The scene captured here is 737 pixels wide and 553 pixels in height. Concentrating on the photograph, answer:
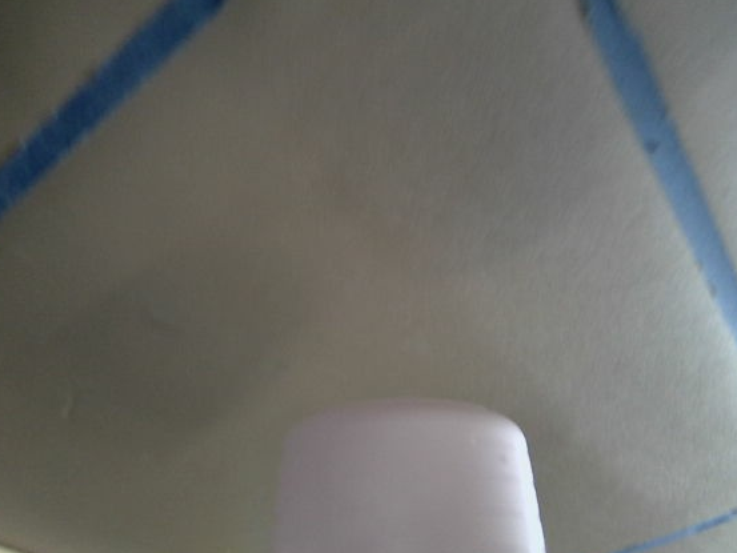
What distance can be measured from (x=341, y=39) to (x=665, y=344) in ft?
0.607

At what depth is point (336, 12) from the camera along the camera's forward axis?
0.504 feet

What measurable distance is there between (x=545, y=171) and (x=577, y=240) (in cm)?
3.3

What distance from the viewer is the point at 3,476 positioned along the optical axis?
283 millimetres

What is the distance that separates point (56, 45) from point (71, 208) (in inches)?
2.02

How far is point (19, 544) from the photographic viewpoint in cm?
32.8

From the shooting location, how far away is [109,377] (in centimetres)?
24.1

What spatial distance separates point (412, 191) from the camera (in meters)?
0.193

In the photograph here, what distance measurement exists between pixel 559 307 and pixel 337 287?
85 millimetres

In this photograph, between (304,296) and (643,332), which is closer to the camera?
(304,296)

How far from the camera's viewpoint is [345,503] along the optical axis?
15.1 cm

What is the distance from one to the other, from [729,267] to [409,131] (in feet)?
0.445

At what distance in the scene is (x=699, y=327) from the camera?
9.91 inches

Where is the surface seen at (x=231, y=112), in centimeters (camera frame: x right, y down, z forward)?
(-3.8, -4.5, 16.9)

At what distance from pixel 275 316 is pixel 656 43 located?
0.481 feet

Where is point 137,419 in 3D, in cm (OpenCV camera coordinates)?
(-9.9, 6.1, 26.1)

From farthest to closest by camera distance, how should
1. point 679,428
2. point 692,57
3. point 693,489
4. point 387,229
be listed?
point 693,489, point 679,428, point 387,229, point 692,57

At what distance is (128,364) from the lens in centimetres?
23.6

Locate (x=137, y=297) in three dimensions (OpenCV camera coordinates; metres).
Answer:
(-0.081, 0.007, 0.213)

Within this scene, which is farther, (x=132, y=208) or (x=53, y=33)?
(x=132, y=208)

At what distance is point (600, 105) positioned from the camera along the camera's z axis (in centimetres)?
17.9

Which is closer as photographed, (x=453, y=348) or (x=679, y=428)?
(x=453, y=348)

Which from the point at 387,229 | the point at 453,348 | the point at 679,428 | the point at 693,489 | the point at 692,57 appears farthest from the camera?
the point at 693,489
